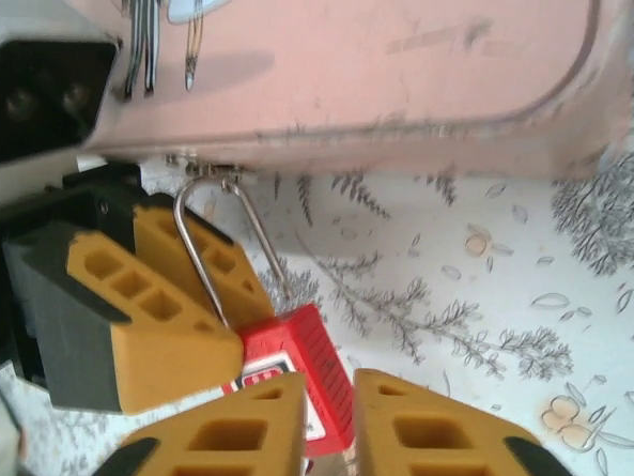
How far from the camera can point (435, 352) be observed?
16.8 cm

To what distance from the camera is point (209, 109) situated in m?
0.126

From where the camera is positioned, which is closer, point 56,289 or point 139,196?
point 56,289

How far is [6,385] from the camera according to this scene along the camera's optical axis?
460 millimetres

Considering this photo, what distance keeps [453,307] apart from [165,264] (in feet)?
0.365

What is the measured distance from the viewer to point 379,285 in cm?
18.5

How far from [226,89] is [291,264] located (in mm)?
112

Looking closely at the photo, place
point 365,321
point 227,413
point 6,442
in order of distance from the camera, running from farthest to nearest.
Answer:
point 6,442 → point 365,321 → point 227,413

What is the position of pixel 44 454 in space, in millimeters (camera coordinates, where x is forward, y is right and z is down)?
(417, -268, 213)

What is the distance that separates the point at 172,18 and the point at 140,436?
12.6 cm

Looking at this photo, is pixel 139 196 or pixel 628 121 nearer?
pixel 628 121

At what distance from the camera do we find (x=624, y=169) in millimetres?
130

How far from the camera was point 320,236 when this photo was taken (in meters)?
0.206

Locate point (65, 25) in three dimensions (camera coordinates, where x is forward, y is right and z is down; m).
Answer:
(0.120, -0.071, -0.060)

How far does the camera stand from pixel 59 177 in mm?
170

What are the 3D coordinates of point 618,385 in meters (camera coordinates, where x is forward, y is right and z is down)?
(0.130, 0.096, 0.047)

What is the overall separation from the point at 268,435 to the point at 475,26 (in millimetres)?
79

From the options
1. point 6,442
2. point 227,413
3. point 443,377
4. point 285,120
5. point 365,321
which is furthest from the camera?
point 6,442

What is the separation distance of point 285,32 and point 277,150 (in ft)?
0.100

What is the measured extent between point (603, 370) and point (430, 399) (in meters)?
0.093

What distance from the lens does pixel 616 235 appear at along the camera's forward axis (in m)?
0.131

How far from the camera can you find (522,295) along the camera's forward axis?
0.485ft
